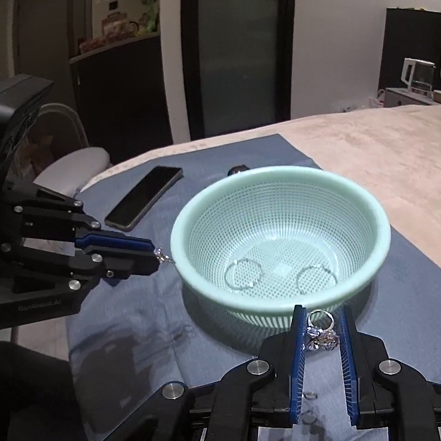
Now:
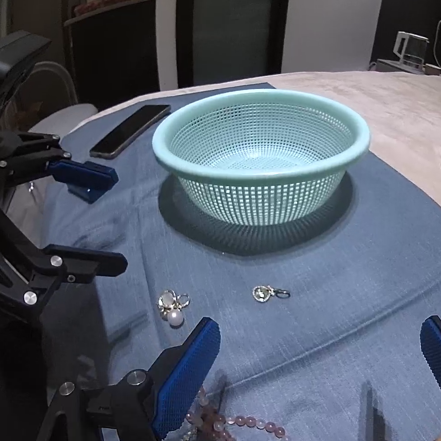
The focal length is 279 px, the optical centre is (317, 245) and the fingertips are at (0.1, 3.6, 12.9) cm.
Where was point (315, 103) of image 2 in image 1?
[331, 184]
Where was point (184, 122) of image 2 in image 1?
[200, 213]
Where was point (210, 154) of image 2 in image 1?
[228, 239]
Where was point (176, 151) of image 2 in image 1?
[196, 247]
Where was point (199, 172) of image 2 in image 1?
[223, 300]
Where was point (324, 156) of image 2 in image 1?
[344, 241]
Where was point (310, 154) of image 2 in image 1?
[330, 236]
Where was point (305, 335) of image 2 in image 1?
[332, 433]
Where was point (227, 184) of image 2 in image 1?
[254, 314]
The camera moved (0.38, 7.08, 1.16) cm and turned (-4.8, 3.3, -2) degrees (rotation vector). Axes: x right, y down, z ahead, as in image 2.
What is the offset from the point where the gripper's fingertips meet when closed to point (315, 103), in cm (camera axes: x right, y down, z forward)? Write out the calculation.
Match in image 1: (331, 184)
Lens distortion: too large to triangulate
Depth ≈ 29.9 cm
Right of the camera ≈ -0.2 cm
Down from the camera ≈ -16.7 cm
From the fingertips = (right, down, depth) − fingertips = (-0.2, -16.7, 29.9) − (0.1, 3.6, 12.9) = (-0.3, -20.3, 17.0) cm
Would the fingertips close on that exact spot? no
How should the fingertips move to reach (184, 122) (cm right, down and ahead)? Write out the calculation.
Match in image 1: (200, 213)
Lens distortion: too large to triangulate
Depth ≈ 25.6 cm
Right of the camera ≈ -14.4 cm
Down from the camera ≈ -13.3 cm
From the fingertips = (right, down, depth) − fingertips = (-14.4, -13.3, 25.6) − (0.1, 3.6, 12.9) = (-14.5, -16.9, 12.7) cm
Would the fingertips close on that exact spot? no
